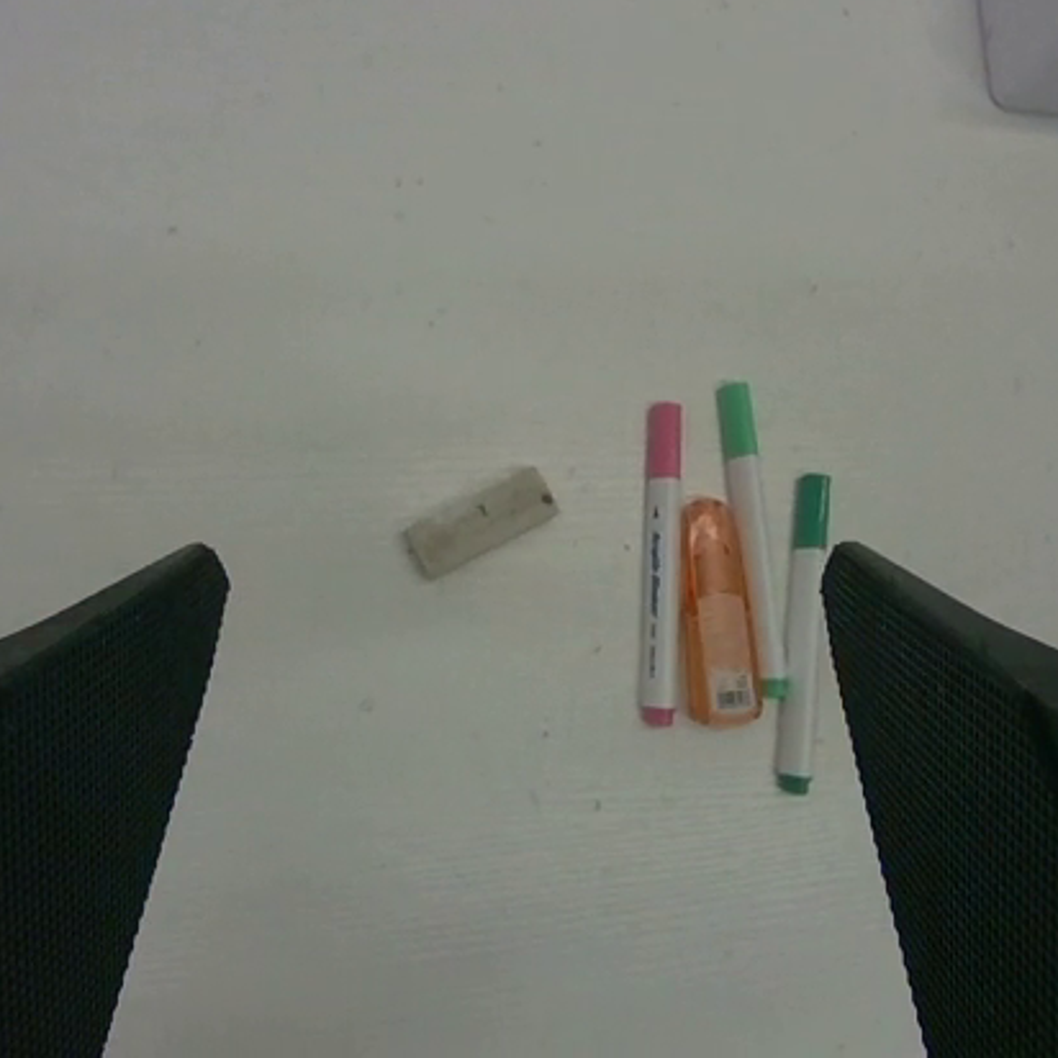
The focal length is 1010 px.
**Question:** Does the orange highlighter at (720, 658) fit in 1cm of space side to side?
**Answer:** no

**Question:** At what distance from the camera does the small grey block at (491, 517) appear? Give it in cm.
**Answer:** 36.7cm

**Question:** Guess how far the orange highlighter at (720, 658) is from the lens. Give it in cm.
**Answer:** 37.0cm

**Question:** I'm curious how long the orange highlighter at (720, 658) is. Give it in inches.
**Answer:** 3.3in

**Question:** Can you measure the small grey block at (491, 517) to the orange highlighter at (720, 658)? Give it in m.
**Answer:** 0.099m

